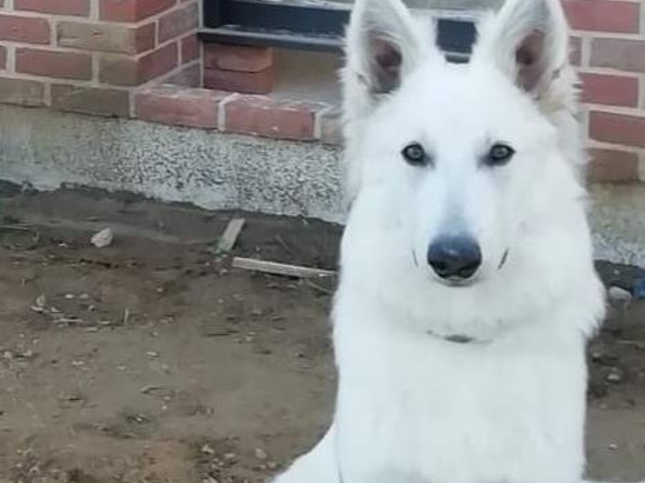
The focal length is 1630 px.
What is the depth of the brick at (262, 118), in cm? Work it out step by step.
Opposite edges: (218, 112), (316, 123)
True size ≈ 33.5 cm
Size in pixels = √((316 − 218)² + (123 − 112)²) = 99 px
Depth = focal length × true size / size in pixels = 1630 × 33.5 / 99 = 551.6 cm
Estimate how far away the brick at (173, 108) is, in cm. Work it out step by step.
Opposite edges: (131, 101), (225, 112)
True size ≈ 32.6 cm
Size in pixels = √((225 − 131)² + (112 − 101)²) = 95 px
Depth = focal length × true size / size in pixels = 1630 × 32.6 / 95 = 559.3 cm
